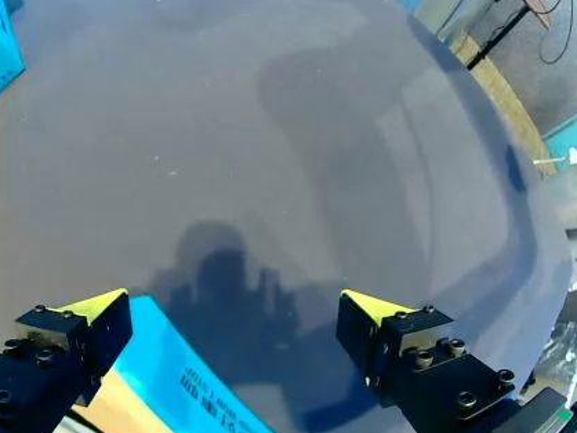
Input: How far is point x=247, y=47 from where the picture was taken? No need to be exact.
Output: Point x=247, y=47 sits 14 inches from the camera.
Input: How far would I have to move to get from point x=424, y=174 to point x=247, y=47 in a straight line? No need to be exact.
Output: A string stretched from point x=424, y=174 to point x=247, y=47 would measure 12 inches.
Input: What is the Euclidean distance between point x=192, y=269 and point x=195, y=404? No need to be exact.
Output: The distance separating point x=192, y=269 and point x=195, y=404 is roughly 6 inches.
